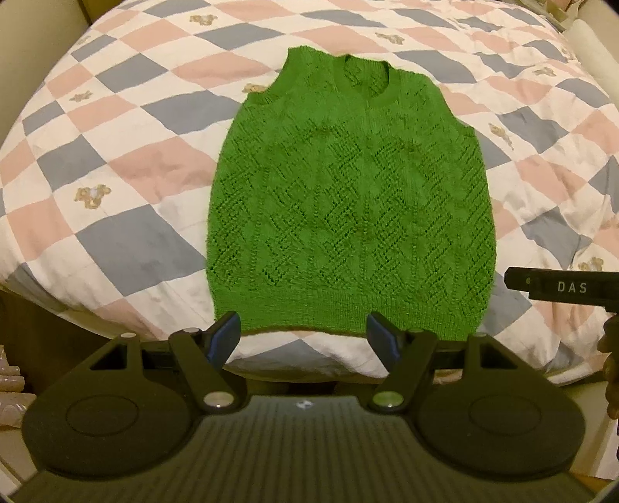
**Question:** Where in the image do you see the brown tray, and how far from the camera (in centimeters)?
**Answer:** No brown tray in view, so I can't say.

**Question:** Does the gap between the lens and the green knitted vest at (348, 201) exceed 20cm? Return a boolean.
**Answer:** true

